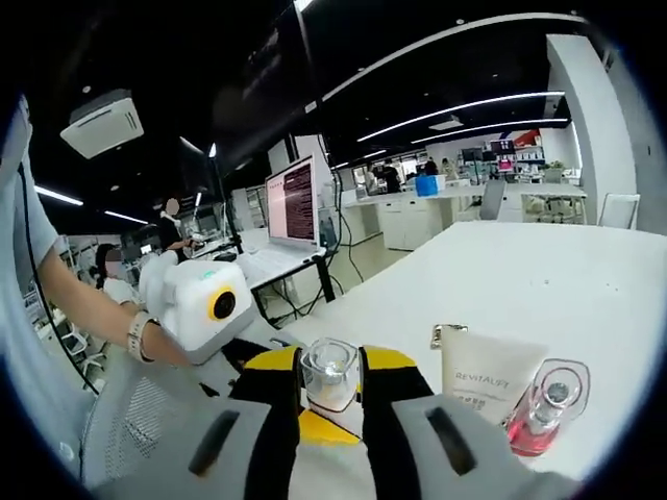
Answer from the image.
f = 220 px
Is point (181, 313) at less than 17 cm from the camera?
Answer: Yes.
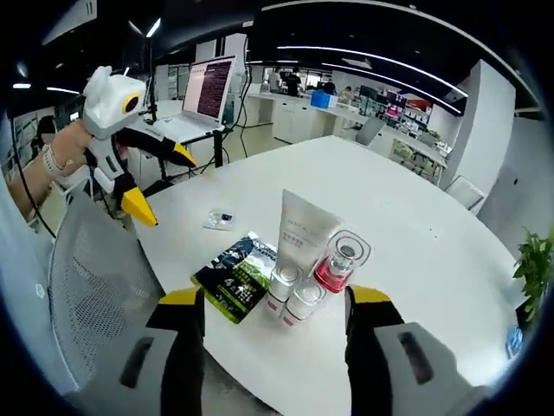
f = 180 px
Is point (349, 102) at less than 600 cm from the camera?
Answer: Yes.
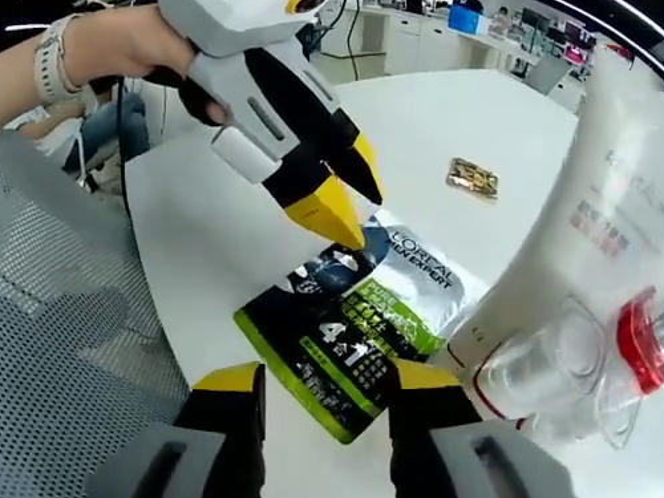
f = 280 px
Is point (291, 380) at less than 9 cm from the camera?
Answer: No.
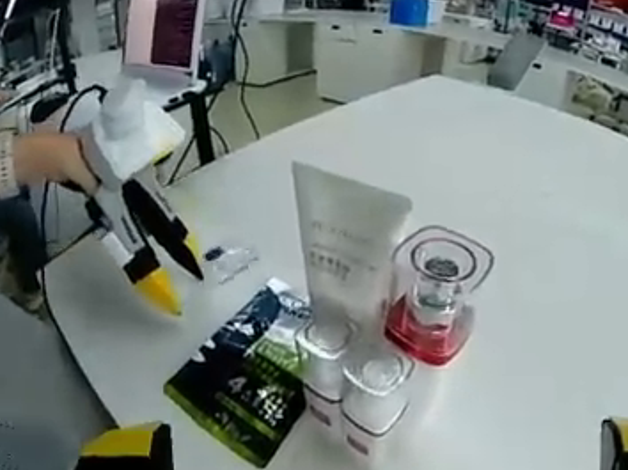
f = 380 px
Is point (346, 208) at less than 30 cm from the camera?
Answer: Yes.
